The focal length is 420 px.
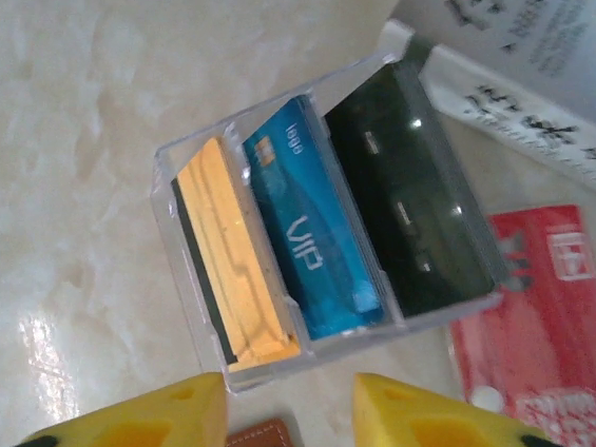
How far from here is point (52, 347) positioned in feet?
0.64

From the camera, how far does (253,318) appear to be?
16.2 centimetres

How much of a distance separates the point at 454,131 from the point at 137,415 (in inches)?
8.14

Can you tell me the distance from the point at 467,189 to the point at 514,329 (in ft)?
0.29

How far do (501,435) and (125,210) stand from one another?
195 millimetres

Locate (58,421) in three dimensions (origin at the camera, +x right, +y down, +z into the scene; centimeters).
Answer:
(-11.3, 9.3, 18.8)

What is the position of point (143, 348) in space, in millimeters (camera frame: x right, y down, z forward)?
(-74, 60, 196)

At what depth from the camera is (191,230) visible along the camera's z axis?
0.591 feet

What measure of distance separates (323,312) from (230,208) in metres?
0.06

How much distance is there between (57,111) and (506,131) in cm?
23.8

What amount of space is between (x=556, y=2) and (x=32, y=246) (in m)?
0.28

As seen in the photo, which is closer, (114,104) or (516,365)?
(516,365)

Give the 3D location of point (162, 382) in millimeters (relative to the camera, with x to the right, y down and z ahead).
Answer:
(-64, 75, 193)

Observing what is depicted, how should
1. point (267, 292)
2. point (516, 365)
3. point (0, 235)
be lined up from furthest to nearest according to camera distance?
point (0, 235) > point (516, 365) > point (267, 292)

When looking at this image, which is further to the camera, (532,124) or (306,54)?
(306,54)

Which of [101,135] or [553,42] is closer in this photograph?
[553,42]

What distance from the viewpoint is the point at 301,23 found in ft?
0.78

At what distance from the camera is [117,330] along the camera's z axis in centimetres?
19.8

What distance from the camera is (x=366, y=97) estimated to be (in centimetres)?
15.8

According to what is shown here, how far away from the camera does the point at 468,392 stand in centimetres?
18.2

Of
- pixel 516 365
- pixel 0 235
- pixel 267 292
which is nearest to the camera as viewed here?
pixel 267 292

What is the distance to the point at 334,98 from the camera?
0.17 m

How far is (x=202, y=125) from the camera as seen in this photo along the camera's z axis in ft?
0.73
